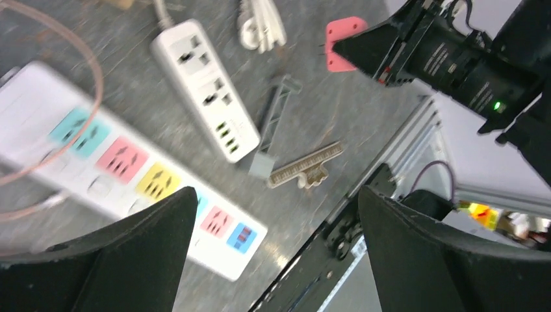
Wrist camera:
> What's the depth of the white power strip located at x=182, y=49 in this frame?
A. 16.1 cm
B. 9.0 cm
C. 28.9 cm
C
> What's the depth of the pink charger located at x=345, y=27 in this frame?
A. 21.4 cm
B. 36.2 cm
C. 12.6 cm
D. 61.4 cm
B
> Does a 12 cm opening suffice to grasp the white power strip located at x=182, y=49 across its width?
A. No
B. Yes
B
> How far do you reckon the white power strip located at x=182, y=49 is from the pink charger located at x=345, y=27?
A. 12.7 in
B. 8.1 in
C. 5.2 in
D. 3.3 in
B
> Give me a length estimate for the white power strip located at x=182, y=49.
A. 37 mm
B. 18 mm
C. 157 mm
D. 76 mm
C
